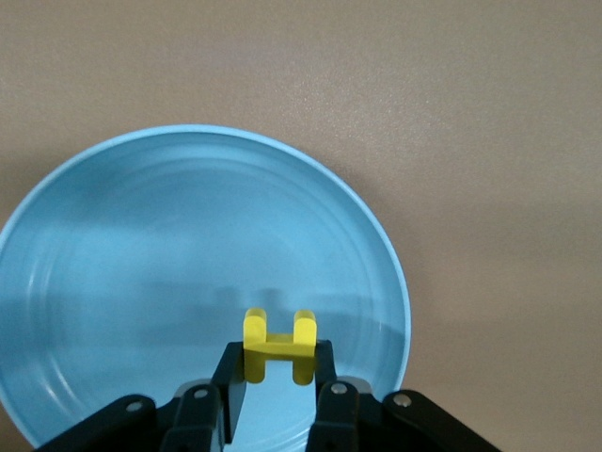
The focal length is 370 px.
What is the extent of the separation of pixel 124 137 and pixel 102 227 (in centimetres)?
5.0

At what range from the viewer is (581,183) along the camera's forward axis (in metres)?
0.19

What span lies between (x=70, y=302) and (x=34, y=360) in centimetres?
3.1

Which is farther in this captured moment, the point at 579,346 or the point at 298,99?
the point at 579,346

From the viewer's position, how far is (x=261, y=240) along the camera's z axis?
18.2cm

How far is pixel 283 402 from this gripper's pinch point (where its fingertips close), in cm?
4.8

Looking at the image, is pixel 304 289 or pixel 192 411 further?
pixel 304 289

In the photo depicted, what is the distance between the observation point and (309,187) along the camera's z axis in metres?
0.17

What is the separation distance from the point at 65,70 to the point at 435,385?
0.25 meters

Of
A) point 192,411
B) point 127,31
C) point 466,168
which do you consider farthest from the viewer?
point 466,168

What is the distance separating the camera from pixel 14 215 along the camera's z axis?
15.3cm

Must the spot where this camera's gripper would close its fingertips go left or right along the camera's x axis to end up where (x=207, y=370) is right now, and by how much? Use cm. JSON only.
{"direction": "left", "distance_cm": 4.0}

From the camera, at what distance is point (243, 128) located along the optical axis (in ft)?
0.58

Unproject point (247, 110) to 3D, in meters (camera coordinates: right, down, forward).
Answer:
(-0.026, -0.056, 0.174)

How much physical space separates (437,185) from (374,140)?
0.04 m

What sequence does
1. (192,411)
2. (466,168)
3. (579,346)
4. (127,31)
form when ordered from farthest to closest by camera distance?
(579,346), (466,168), (127,31), (192,411)

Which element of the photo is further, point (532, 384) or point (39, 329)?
point (532, 384)

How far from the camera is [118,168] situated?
162 mm

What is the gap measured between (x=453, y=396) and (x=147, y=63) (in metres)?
0.24

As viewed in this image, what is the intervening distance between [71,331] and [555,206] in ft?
0.85

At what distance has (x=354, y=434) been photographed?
89mm

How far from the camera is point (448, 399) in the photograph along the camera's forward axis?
0.21m

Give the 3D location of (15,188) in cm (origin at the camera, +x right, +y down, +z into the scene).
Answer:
(-13.9, -1.9, 17.4)

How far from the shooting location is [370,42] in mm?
171

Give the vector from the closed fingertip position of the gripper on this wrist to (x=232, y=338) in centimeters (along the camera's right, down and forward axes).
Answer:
(-2.6, -0.2, 2.6)

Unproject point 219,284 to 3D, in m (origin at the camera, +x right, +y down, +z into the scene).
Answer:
(-0.042, 0.029, 0.185)

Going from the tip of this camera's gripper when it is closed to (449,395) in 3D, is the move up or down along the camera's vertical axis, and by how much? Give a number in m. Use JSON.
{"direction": "down", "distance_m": 0.038}
